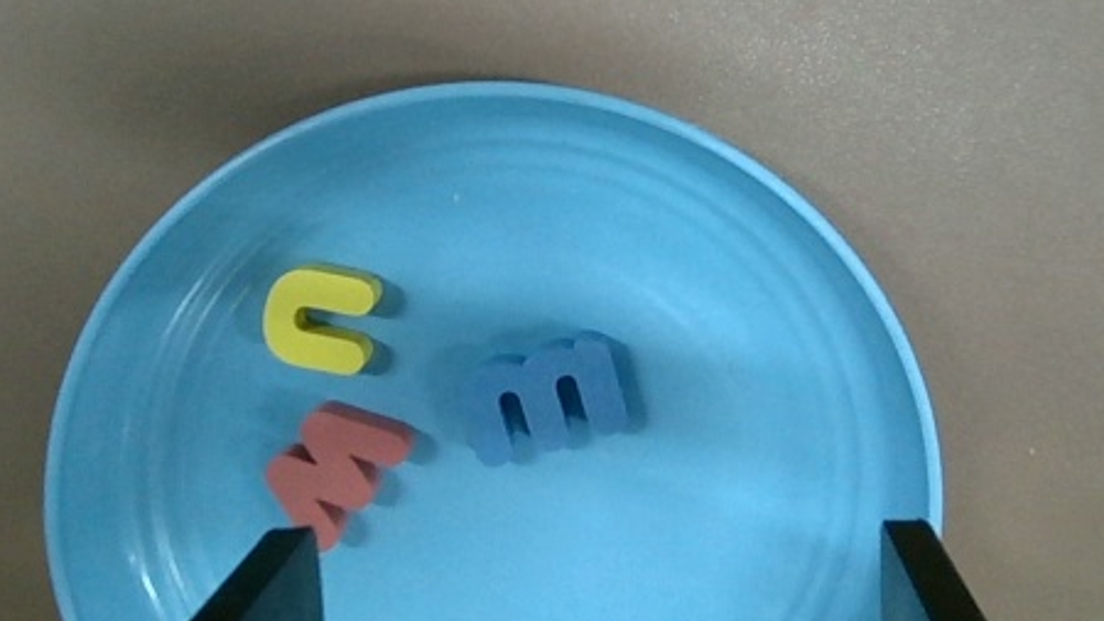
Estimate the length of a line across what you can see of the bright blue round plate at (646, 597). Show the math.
True size ≈ 18.9 cm
Opposite edges: (55, 429), (933, 429)
Size in pixels = 933 - 55 = 878 px
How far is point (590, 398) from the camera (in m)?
0.22
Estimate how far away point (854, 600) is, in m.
0.22
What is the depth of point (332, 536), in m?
0.22
